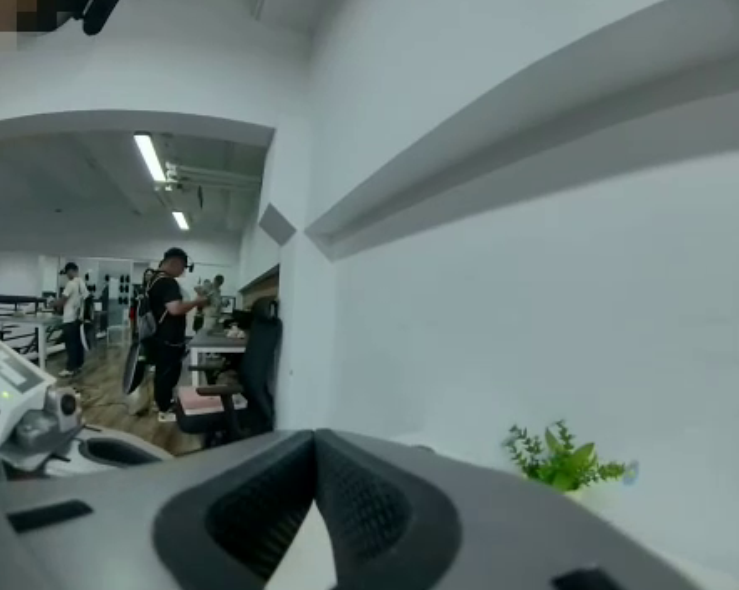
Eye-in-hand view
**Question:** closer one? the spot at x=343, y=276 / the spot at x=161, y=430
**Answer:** spot at x=343, y=276

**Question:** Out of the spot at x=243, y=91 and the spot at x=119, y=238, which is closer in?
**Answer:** spot at x=243, y=91

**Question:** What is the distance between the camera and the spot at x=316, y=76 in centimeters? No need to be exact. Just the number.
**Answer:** 124

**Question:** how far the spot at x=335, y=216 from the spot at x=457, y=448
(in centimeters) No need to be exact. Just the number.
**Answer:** 91

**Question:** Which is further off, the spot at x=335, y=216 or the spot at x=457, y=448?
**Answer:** spot at x=335, y=216

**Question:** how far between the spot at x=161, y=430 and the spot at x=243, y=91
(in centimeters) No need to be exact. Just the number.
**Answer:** 255

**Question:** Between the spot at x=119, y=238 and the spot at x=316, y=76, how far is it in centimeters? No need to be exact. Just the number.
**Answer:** 361

